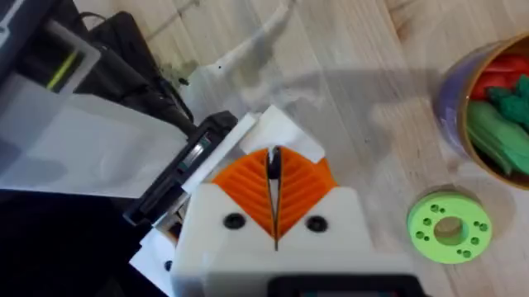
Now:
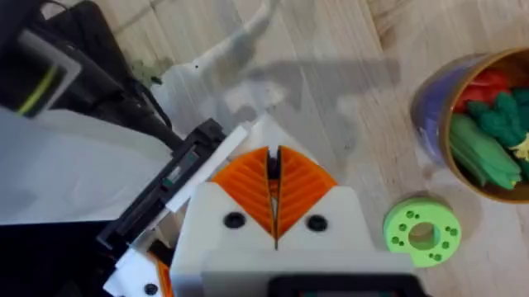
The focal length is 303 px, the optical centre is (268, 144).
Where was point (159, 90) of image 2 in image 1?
[186, 90]
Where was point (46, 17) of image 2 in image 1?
[88, 28]
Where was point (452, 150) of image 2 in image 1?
[472, 138]
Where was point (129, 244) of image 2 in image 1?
[152, 223]
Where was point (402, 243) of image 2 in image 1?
[427, 238]
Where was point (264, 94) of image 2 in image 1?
[284, 92]
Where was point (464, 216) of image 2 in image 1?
[495, 211]
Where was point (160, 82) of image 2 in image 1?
[187, 83]
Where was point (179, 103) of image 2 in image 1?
[205, 102]
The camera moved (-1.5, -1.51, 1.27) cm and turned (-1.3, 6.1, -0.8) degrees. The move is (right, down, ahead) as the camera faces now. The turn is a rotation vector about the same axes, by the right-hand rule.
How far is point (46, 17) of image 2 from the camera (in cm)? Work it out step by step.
Same point in image 1: (88, 28)
Lens distortion: small
Corrected for the turn = (88, 28) rotated by (1.3, -6.1, 0.8) degrees = (41, 8)
Disparity in y = 8 − 17 = -9 px, too small to triangulate
Depth by eye ≈ 36.1 cm
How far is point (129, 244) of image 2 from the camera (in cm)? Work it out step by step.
Same point in image 1: (152, 223)
Lens distortion: small
Corrected for the turn = (152, 223) rotated by (1.3, -6.1, 0.8) degrees = (113, 217)
Disparity in y = 217 − 244 = -27 px
Pixels from centre = 217 − 144 = 73 px
Depth = (focal length × move down − pixels from centre × move ahead) ÷ disparity = (303 × (-1.51) − 73 × 1.27) ÷ (-27) = (-457.53 − 92.71) ÷ (-27) = -550.24 ÷ (-27) = 20.4 cm
